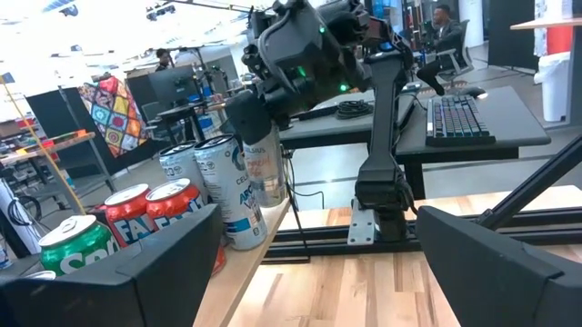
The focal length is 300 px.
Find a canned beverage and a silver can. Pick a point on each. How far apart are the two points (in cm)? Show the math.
Canned beverage: at (219, 155), depth ≈ 36.6 cm
Silver can: at (178, 163), depth ≈ 37.8 cm
Gap in the image plane ≈ 5.7 cm
Depth gap = 37.8 - 36.6 = 1.2 cm
Distance = √(gap in the image plane² + depth gap²) = √(5.7² + 1.2²) = 5.8 cm
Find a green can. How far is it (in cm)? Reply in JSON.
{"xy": [79, 242], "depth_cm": 29.6}
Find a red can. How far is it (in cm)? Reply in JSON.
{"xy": [175, 199], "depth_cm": 34.0}
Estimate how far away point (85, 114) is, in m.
4.888
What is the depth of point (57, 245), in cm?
28.9
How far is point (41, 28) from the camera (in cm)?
429.4
